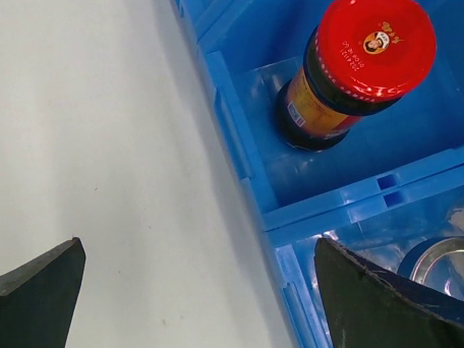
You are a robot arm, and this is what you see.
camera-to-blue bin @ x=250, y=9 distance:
263 mm
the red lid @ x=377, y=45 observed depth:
218 mm
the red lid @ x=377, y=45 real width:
66 mm
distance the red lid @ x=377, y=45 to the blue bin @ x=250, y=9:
89 mm
